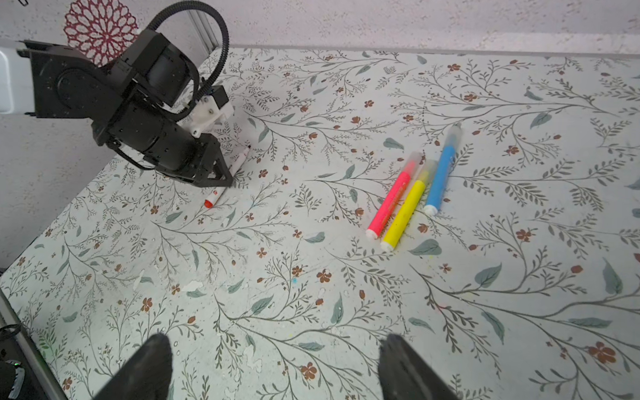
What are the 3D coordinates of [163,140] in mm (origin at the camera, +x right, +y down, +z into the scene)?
(-198, -70, 353)

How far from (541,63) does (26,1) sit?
883 millimetres

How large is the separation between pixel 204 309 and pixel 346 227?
21.1cm

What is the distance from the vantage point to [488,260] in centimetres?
35.4

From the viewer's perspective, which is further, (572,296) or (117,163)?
(117,163)

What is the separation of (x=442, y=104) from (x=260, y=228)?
32.9 centimetres

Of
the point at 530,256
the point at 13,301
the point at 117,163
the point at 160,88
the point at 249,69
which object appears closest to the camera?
the point at 160,88

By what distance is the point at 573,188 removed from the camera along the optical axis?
1.239 ft

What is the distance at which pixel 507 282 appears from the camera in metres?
0.34

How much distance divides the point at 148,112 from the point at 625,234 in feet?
1.69

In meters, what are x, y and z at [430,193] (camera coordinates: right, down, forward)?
(0.132, -0.009, 0.395)

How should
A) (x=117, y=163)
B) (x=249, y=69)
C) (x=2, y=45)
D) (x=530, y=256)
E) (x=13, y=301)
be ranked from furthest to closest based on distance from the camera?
1. (x=249, y=69)
2. (x=117, y=163)
3. (x=13, y=301)
4. (x=530, y=256)
5. (x=2, y=45)

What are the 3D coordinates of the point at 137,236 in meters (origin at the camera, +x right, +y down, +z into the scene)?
(-0.312, 0.058, 0.478)

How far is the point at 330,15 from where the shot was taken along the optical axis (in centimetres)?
63.2

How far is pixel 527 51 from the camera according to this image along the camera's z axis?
52.9 centimetres

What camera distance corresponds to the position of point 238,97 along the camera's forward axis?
0.63 meters

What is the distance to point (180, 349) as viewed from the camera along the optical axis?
363 millimetres

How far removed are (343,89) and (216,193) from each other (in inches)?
11.50

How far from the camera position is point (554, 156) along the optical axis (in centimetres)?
40.2

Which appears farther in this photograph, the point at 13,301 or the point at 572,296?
the point at 13,301

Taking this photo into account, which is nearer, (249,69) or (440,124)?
(440,124)

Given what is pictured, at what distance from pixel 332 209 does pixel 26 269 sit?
571mm

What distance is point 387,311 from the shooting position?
13.54 inches
